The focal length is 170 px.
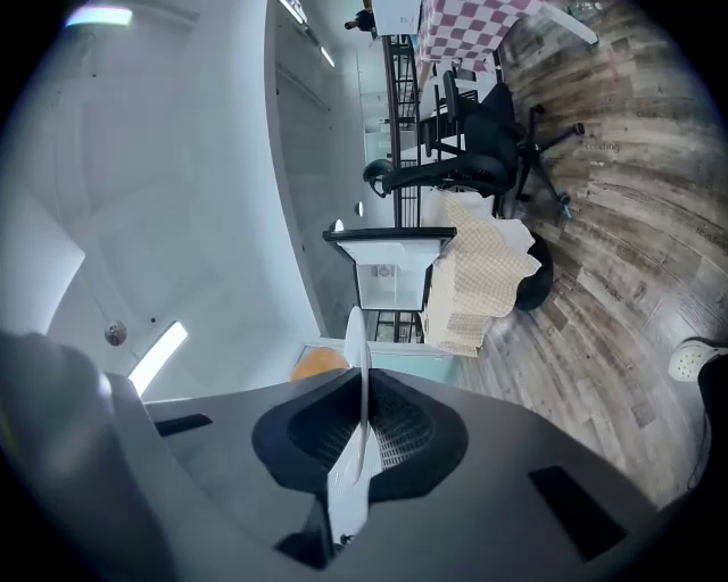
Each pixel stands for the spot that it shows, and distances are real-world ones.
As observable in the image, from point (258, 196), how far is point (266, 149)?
51.6 cm

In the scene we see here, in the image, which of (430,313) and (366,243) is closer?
(366,243)

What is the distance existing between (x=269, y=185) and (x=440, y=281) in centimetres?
190.6

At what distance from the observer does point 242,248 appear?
80.22 inches

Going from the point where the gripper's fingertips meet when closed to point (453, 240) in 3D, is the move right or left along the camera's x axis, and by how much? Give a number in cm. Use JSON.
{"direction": "right", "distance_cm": 35.9}

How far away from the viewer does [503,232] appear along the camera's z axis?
59.7 centimetres

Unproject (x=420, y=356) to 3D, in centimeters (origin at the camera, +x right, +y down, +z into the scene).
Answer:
(78.5, 101.3, 236.8)

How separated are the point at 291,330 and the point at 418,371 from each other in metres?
2.17

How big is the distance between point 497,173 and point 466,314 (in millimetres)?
700

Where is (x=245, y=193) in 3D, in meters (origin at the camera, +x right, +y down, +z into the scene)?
(-1.420, -1.096, 1.611)

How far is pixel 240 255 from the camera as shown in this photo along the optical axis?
2106 mm

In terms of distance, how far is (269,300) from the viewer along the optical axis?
2.51 m

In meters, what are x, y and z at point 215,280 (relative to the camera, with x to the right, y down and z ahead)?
(-2.362, -0.116, 2.173)

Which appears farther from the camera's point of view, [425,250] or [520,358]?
[520,358]

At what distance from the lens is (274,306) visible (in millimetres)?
2555

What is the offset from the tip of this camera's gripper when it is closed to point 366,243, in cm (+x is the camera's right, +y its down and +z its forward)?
(0.7, -21.9, 53.0)

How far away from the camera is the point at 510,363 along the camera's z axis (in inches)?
45.68

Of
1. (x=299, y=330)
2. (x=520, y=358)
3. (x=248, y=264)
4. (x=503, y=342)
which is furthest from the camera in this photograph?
(x=299, y=330)

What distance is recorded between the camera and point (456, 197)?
692mm

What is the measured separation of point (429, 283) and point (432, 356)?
1711 mm

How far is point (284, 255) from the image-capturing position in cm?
199.5

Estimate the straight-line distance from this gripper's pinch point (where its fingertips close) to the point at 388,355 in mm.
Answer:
2537

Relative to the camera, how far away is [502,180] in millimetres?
641

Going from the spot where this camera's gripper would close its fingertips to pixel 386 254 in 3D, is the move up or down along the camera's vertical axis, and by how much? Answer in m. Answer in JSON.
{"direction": "up", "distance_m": 0.211}

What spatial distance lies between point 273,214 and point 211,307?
178.0 cm

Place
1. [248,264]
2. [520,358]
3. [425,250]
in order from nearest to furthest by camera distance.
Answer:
1. [425,250]
2. [520,358]
3. [248,264]

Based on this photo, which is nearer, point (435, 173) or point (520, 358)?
point (435, 173)
